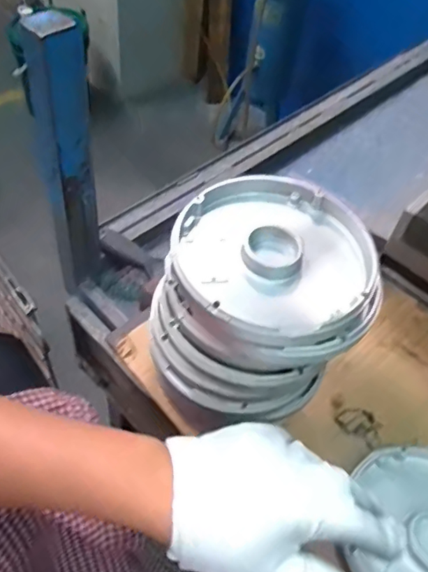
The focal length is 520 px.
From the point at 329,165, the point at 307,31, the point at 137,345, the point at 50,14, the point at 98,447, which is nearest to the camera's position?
the point at 98,447

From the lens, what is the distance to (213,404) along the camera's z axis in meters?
0.412

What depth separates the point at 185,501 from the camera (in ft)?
1.100

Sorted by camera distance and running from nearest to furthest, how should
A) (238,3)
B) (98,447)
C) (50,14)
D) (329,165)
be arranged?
(98,447) < (50,14) < (329,165) < (238,3)

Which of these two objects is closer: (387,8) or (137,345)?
(137,345)

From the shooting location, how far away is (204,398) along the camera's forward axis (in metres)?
0.412

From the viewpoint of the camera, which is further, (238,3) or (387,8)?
(238,3)

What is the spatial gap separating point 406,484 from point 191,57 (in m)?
2.182

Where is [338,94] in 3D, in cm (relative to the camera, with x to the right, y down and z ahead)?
(25.2, -39.5, 105.8)

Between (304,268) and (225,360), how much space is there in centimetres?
8.6

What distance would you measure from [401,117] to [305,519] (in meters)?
0.967

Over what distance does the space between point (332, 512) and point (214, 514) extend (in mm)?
68

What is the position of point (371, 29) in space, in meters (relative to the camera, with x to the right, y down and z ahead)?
(0.536, -0.882, 1.762)

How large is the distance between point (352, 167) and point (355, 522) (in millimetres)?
767

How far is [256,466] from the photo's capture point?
34.4 cm

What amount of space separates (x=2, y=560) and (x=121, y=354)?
0.646 ft

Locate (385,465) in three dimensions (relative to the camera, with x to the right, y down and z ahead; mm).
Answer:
(144, 150, 491)

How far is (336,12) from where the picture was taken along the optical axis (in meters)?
1.649

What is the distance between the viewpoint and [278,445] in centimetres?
35.4

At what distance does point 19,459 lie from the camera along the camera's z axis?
0.321 metres

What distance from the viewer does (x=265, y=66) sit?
174.0 centimetres

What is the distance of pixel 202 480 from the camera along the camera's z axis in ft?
1.126
